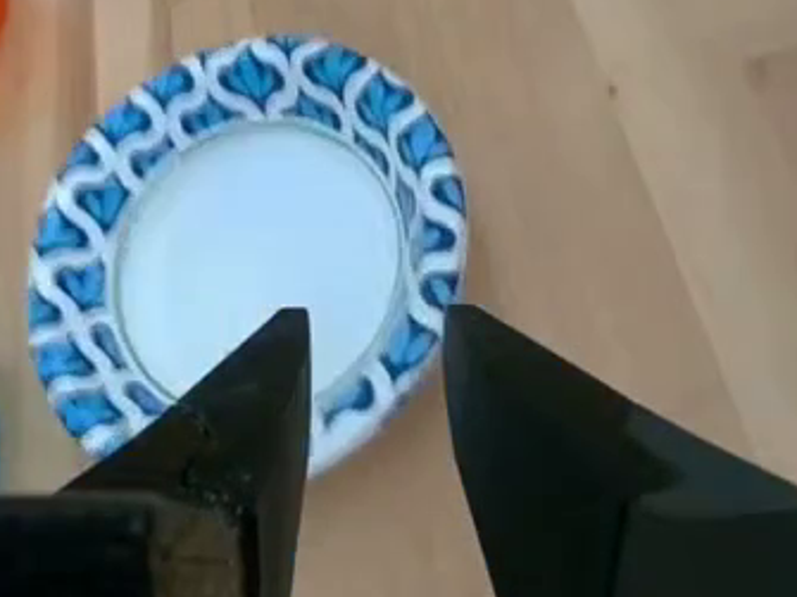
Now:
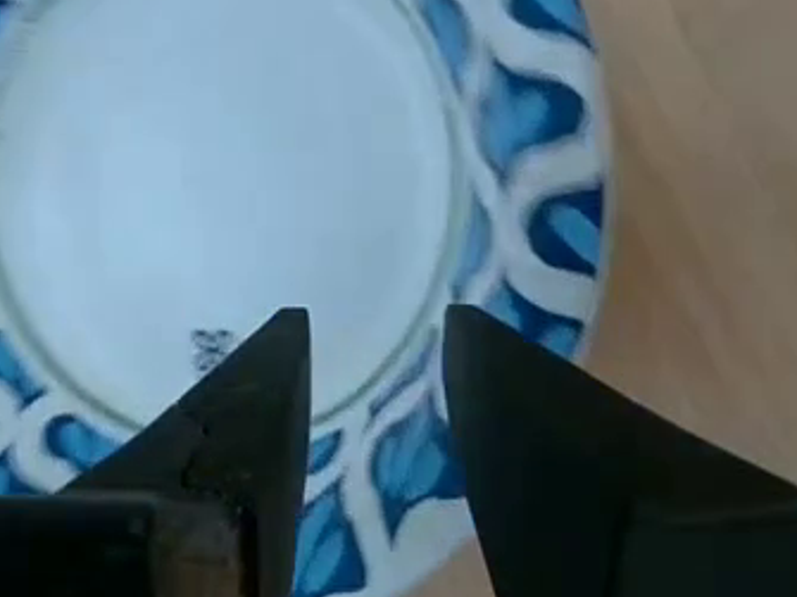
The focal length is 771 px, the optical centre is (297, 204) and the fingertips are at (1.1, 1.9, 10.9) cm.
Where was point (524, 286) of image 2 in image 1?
[414, 315]
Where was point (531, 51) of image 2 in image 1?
[438, 212]
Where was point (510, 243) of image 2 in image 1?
[412, 295]
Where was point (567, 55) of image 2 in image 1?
[453, 216]
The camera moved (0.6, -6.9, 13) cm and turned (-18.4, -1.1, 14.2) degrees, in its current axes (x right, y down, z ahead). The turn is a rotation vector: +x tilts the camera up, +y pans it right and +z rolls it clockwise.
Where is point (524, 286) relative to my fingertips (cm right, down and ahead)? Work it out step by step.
Same point in image 1: (414, 315)
Lens distortion: small
Without the rotation = (414, 315) rotated by (18.4, 1.1, -14.2) degrees = (424, 33)
Shift in y = 33 - 286 = -253 px
Pixels from centre = 33 - 204 = -171 px
Depth = (focal length × move down - pixels from centre × move ahead) / shift = (771 × (-6.9) - (-171) × 13) / (-253) = (-5319.9 - (-2223)) / (-253) = -3096.9 / (-253) = 12.2 cm
Right of the camera = (x - centre x) × depth / focal length = (524 - 297) × 12.2 / 771 = 3.6 cm
Down from the camera = (y - centre y) × depth / focal length = (286 - 204) × 12.2 / 771 = 1.3 cm
Offset = (right, down, depth) - fingertips = (3.6, 1.3, 12.2) - (1.1, 1.9, 10.9) = (2.5, -0.6, 1.3) cm
Would closing now pinch that exact spot? maybe
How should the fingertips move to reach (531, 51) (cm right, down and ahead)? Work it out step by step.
Same point in image 1: (438, 212)
Lens distortion: small
Without the rotation = (438, 212) rotated by (18.4, 1.1, -14.2) degrees = (427, -82)
Shift in y = -82 - 51 = -133 px
Pixels from centre = -82 - 204 = -286 px
Depth = (focal length × move down - pixels from centre × move ahead) / shift = (771 × (-6.9) - (-286) × 13) / (-133) = (-5319.9 - (-3718)) / (-133) = -1601.9 / (-133) = 12.0 cm
Right of the camera = (x - centre x) × depth / focal length = (531 - 297) × 12.0 / 771 = 3.6 cm
Down from the camera = (y - centre y) × depth / focal length = (51 - 204) × 12.0 / 771 = -2.4 cm
Offset = (right, down, depth) - fingertips = (3.6, -2.4, 12.0) - (1.1, 1.9, 10.9) = (2.5, -4.3, 1.1) cm
Would closing now pinch that exact spot? no
